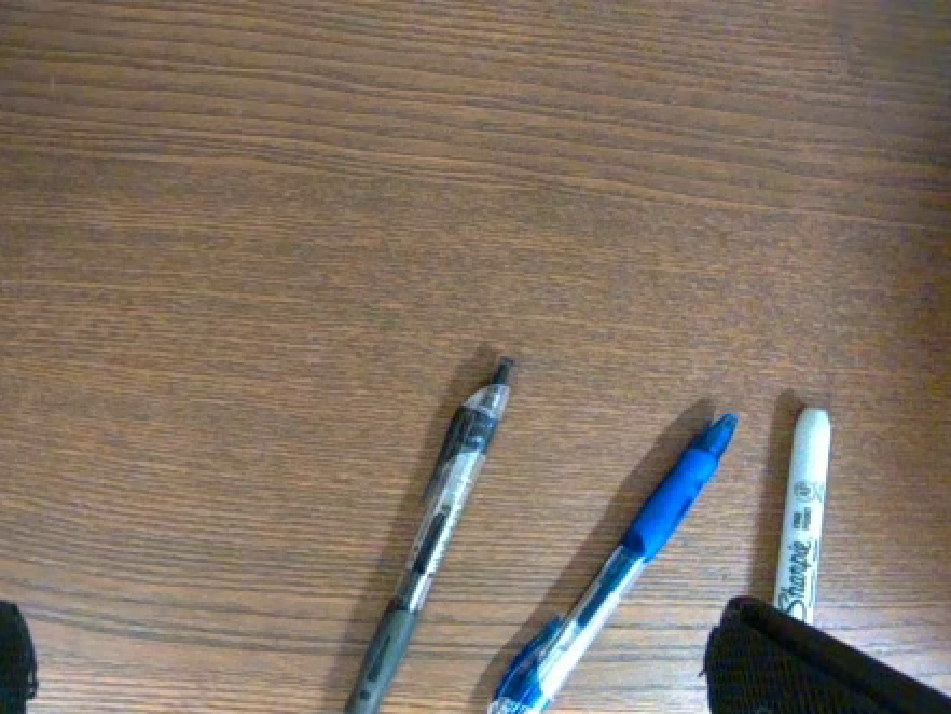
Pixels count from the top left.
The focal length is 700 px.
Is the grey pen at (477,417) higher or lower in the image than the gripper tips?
Higher
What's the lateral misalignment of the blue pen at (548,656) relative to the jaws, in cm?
Right: 5.6 cm
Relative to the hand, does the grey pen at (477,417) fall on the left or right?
Right
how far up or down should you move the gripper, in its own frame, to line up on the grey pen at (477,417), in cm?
Down: 3.8 cm
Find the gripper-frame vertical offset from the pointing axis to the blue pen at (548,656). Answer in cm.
Down: 10.8 cm
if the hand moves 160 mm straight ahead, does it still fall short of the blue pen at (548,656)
No
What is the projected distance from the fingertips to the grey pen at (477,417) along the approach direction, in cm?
13.3 cm
